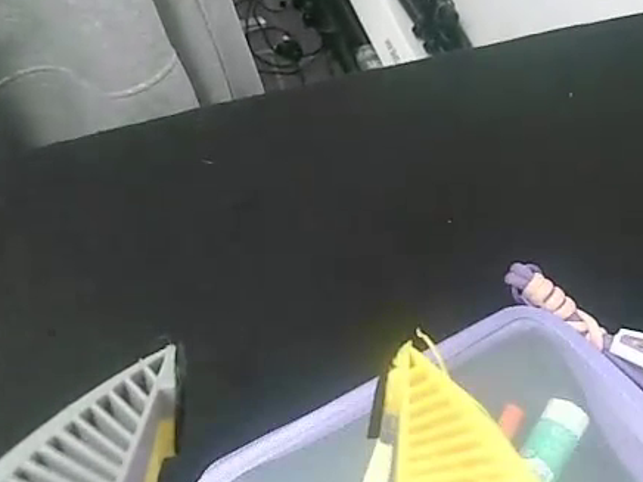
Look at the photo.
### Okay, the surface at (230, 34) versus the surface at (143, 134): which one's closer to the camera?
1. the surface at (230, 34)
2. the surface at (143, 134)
2

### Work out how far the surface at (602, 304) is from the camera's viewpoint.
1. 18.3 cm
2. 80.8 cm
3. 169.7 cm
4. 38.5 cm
4

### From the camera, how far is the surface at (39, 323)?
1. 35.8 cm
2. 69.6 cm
1

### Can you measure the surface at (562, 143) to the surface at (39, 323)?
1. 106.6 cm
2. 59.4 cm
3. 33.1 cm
3

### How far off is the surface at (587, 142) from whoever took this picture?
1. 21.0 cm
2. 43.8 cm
2

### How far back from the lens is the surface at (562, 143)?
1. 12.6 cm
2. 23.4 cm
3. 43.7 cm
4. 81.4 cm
3

